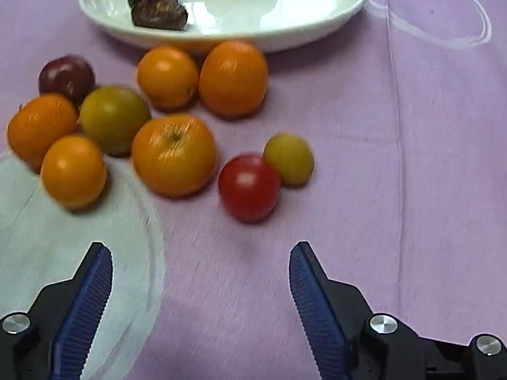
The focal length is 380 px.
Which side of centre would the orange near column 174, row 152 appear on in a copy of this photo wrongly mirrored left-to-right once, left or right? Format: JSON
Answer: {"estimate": "right"}
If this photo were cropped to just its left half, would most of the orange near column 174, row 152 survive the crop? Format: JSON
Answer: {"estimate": "yes"}
